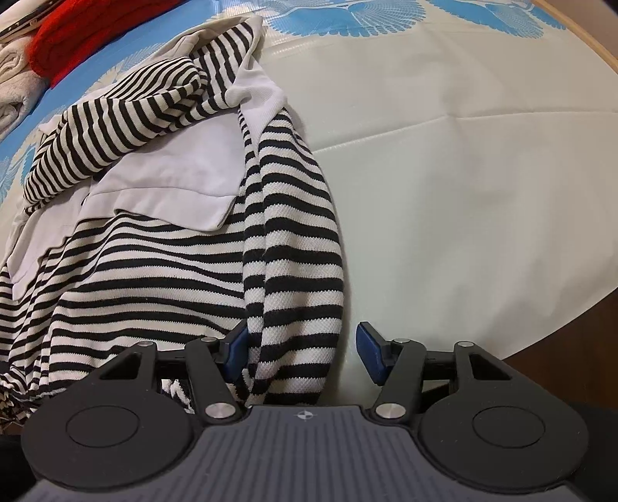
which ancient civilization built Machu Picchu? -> The Inca
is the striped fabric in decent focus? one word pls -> Yes
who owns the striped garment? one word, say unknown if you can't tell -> Unknown
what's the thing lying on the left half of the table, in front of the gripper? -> It's a black and white striped garment, partly folded.
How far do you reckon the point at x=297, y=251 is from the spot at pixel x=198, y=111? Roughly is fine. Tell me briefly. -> Looks like 0.21 metres.
